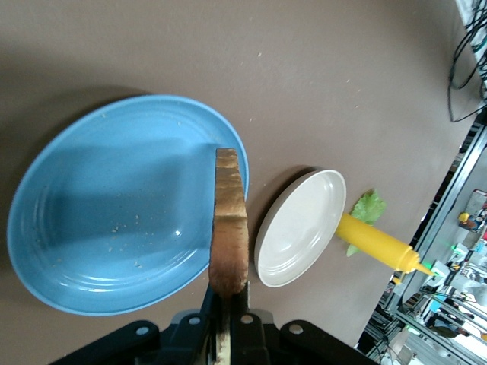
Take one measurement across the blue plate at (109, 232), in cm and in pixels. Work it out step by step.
Actual span ~ 19.0 cm
Opposite edges: (65, 311), (184, 97)
Apparent span = sqrt((184 - 65)**2 + (311 - 97)**2) = 245 px
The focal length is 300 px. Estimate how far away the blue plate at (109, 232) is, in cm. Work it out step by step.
Distance = focal length * actual span / apparent span = 300 * 19.0 / 245 = 23.3 cm
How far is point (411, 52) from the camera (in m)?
0.50
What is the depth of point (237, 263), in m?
0.13
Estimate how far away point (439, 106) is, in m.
0.72
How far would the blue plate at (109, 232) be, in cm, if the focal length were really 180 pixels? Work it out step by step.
Distance = focal length * actual span / apparent span = 180 * 19.0 / 245 = 14.0 cm
